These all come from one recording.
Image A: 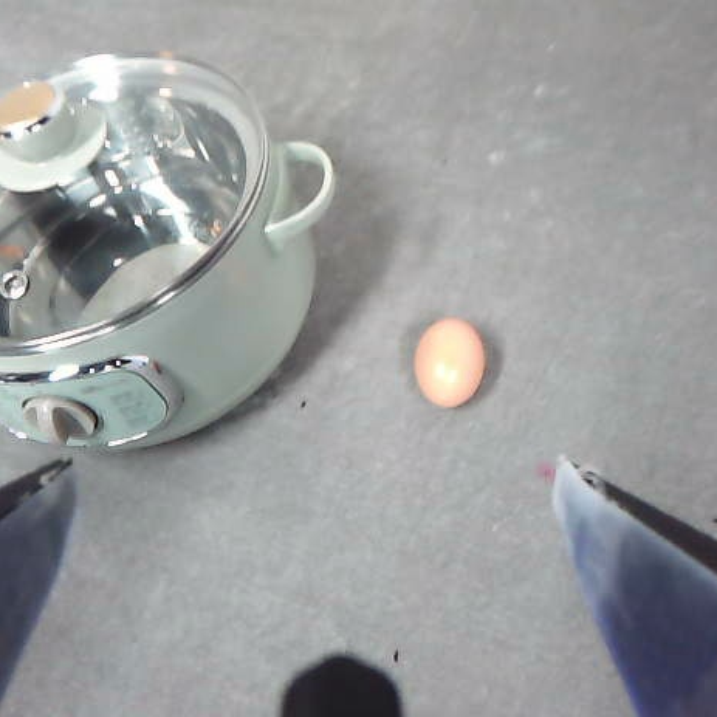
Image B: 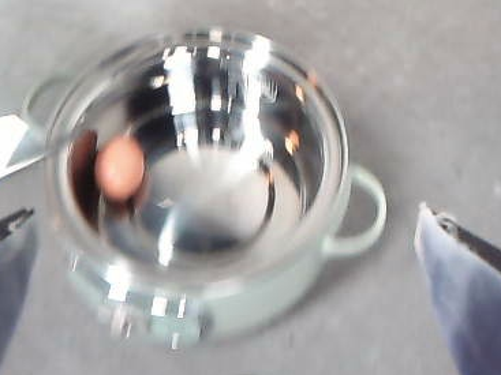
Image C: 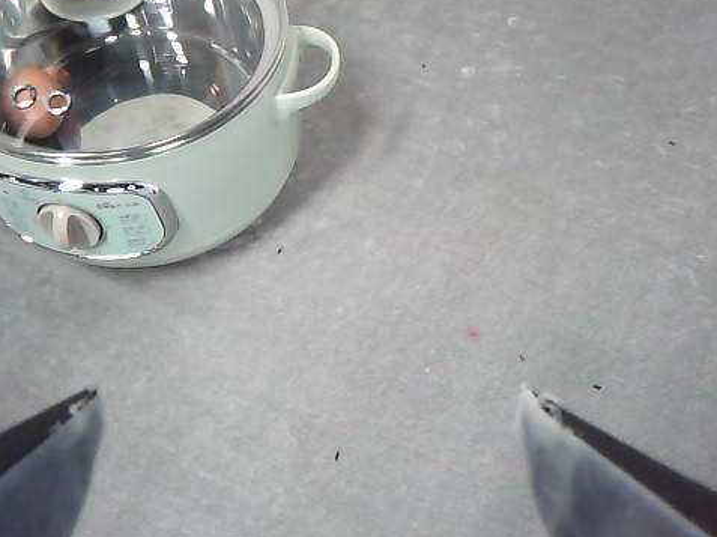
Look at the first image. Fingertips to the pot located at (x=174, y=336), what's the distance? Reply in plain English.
Straight-line range from the fingertips to the pot located at (x=174, y=336): 25.4 centimetres.

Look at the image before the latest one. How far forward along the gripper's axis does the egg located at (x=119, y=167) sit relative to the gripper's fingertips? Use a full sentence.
Looking down the gripper's axis, the fingertips are behind the egg located at (x=119, y=167) by 35.0 centimetres.

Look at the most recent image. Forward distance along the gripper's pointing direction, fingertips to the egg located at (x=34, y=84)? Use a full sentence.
Moving straight along its axis, the tool tip reaches the level of the egg located at (x=34, y=84) after 39.7 centimetres.

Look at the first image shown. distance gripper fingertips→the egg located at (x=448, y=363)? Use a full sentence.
From the fingertips, the distance to the egg located at (x=448, y=363) comes to 29.0 centimetres.

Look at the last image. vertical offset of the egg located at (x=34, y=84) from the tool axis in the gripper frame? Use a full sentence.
Looking through the wrist camera, the vertical separation between the gripper's forward line and the egg located at (x=34, y=84) is 2.3 centimetres up.

